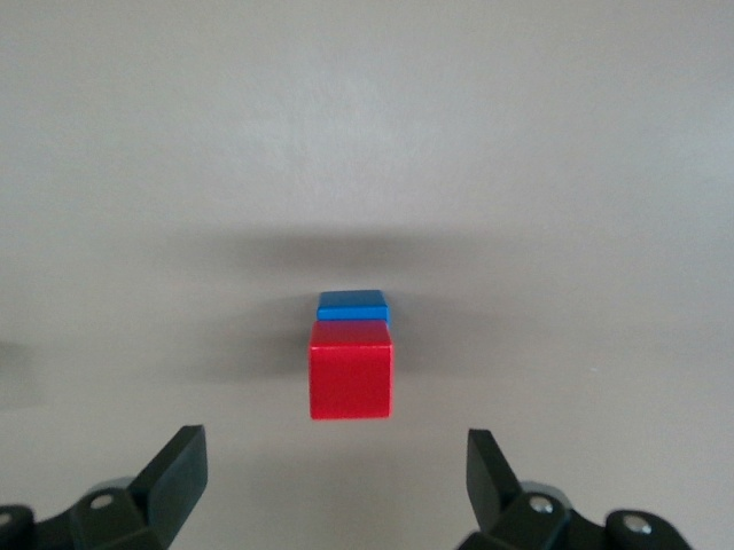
- the red block @ (350, 369) depth from viewpoint (millimetres): 259
- line length the blue block @ (352, 306) to the spot at pixel (713, 61) (millimetres): 329
- range to the blue block @ (352, 306) (millimetres): 306
- lens-to-spot at pixel (110, 209) distance (millimetres): 323
- distance camera to the spot at pixel (107, 523) (millimetres): 99
- range the red block @ (350, 369) to the spot at pixel (107, 523) (millimetres): 167
- nearer the camera, the spot at pixel (431, 95) or the spot at pixel (482, 480): spot at pixel (482, 480)
